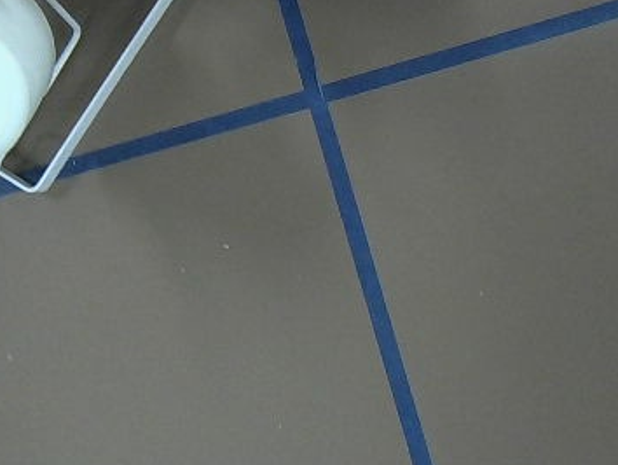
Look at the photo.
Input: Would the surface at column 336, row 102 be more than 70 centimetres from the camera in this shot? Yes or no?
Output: No.
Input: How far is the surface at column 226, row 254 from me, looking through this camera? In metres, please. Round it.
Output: Approximately 0.43 metres.
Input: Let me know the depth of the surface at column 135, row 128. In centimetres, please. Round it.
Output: 43 centimetres, roughly.
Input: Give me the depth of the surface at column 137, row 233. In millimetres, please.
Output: 430 millimetres from the camera.
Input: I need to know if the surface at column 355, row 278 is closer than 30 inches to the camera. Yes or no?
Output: Yes.
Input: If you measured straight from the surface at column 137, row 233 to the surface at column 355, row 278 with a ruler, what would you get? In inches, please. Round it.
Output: 5 inches or so.
